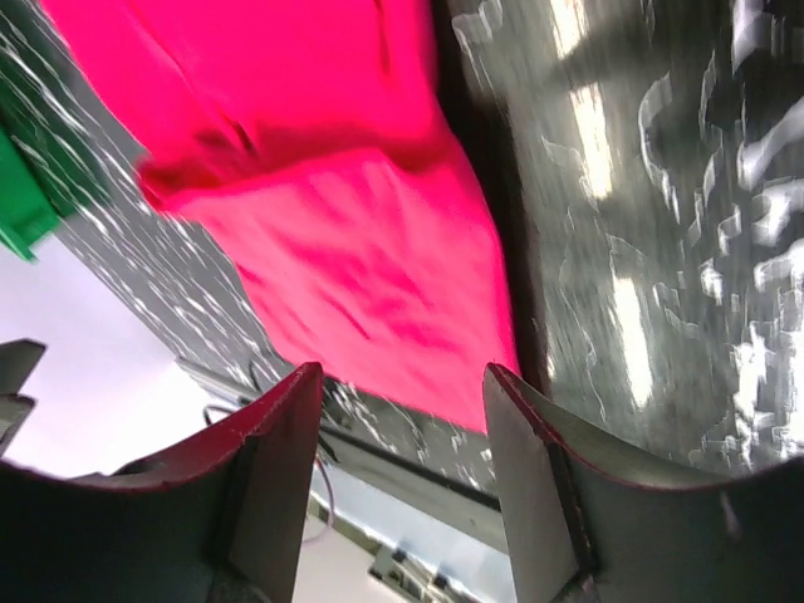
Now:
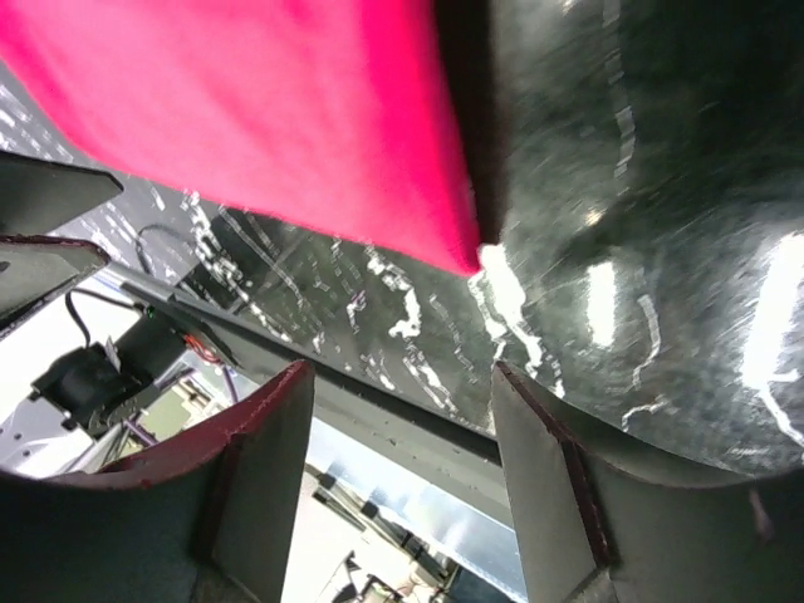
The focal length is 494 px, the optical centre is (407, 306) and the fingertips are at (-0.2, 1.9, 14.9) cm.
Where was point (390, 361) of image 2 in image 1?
[477, 469]
